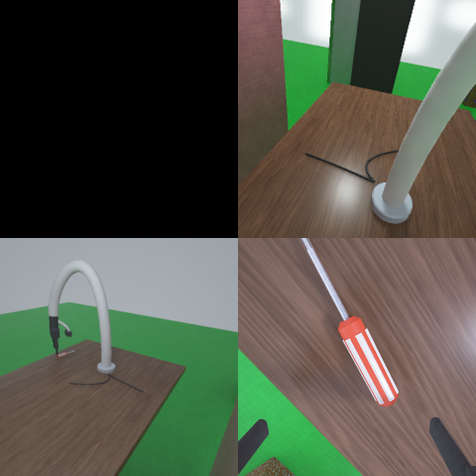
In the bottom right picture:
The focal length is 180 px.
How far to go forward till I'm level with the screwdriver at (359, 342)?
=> 1.3 centimetres.
